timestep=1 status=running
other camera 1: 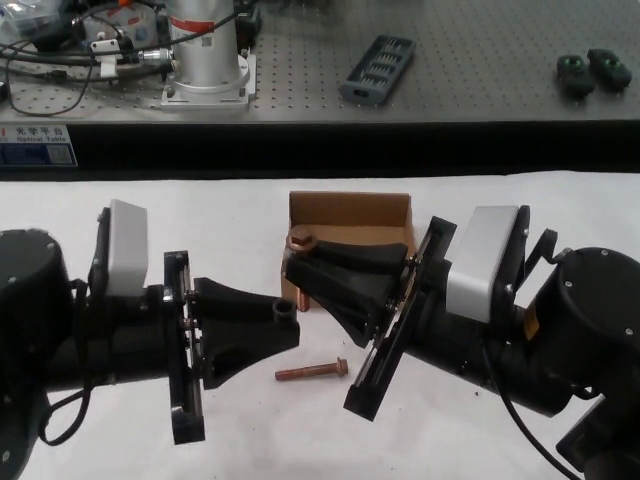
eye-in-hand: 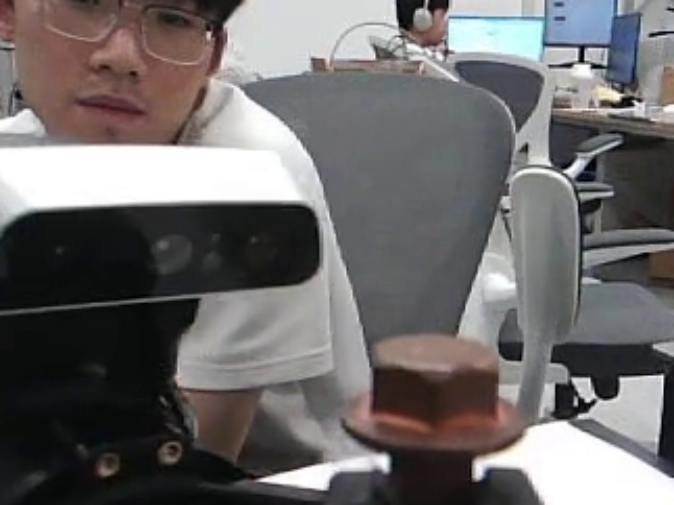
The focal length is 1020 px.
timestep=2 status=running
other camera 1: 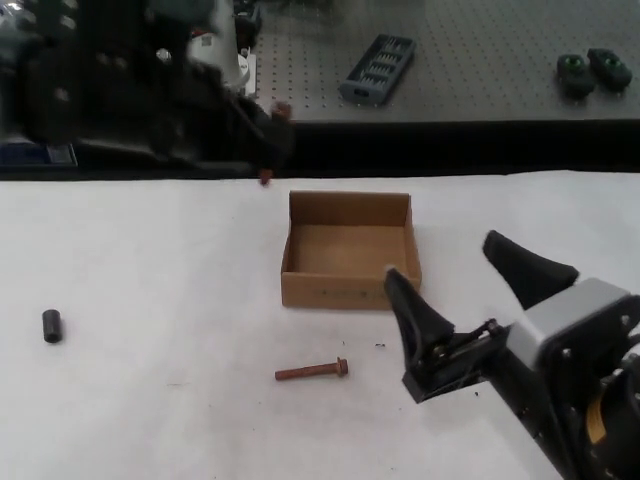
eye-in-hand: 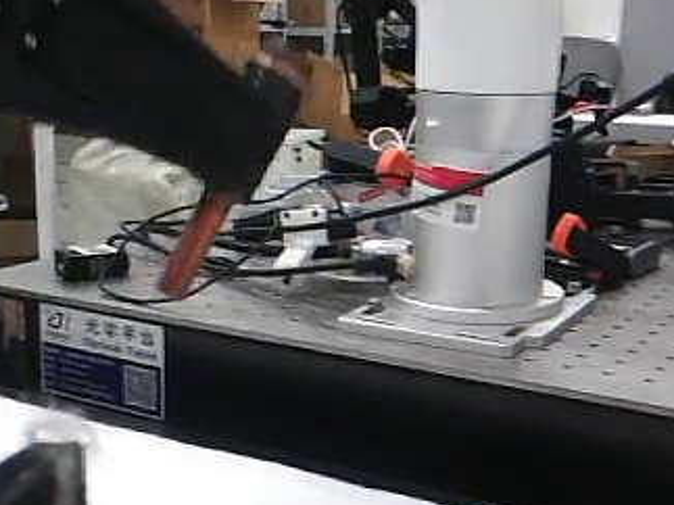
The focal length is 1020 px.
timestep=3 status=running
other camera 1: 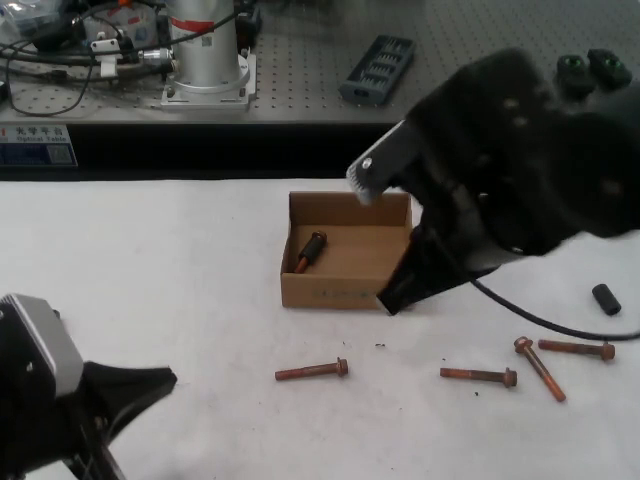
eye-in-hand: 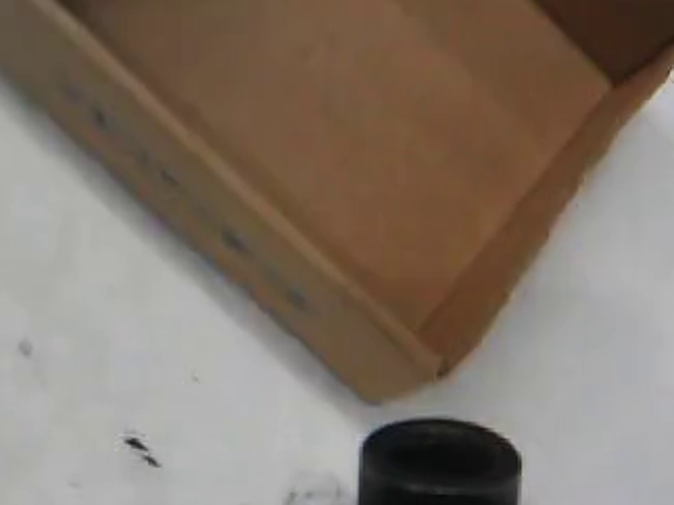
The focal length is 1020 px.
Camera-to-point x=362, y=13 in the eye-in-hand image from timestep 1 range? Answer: 4.47 m
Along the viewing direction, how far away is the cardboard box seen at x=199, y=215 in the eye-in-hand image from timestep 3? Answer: 0.24 m
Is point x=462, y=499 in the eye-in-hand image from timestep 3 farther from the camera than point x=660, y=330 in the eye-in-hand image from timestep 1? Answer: no
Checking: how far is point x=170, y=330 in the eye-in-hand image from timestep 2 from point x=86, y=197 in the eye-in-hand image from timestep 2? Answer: 2.74 m
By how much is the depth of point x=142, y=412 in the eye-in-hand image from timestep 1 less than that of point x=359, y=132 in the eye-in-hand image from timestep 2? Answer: 1.01 m
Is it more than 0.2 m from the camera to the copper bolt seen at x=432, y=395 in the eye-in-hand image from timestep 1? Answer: no
